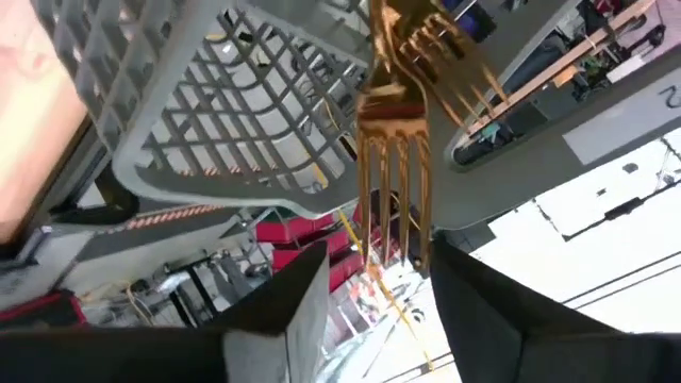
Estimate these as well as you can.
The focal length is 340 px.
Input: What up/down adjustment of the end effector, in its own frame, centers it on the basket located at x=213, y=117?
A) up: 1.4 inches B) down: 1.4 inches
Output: A) up: 1.4 inches
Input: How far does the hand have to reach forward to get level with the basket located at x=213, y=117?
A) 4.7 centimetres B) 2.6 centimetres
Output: A) 4.7 centimetres
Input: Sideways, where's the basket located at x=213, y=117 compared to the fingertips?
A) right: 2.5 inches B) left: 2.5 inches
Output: B) left: 2.5 inches
